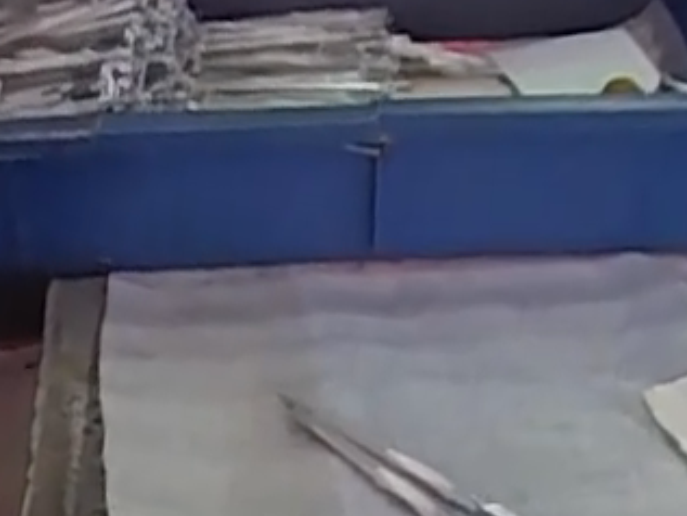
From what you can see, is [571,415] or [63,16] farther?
[63,16]

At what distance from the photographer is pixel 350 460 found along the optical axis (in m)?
0.42

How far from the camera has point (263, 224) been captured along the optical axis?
20.72 inches

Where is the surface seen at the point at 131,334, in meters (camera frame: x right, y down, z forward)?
(-0.084, 0.030, 0.495)

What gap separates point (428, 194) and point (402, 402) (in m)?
0.10

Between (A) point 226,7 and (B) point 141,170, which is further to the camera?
(A) point 226,7

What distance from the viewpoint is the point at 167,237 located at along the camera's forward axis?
0.52m

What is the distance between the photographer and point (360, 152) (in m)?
0.50

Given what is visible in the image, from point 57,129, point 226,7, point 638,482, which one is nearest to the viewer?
point 638,482

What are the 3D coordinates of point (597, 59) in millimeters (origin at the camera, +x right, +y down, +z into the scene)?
(153, -120, 771)

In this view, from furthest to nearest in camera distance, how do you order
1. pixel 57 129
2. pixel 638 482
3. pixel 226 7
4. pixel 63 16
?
pixel 226 7 → pixel 63 16 → pixel 57 129 → pixel 638 482

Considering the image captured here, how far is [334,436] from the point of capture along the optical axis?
1.438ft

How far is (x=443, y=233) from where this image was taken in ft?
1.77

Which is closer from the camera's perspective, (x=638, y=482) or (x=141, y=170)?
(x=638, y=482)

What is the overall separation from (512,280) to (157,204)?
0.15 m

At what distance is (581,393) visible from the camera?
462 millimetres

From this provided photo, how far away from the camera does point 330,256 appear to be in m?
0.54

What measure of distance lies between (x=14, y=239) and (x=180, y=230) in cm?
6.8

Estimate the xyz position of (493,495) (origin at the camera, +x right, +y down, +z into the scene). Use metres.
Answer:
(0.048, 0.077, 0.409)

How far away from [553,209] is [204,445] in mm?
192

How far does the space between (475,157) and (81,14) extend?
0.23m

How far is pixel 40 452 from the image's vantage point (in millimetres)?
437

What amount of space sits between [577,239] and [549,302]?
0.144 ft
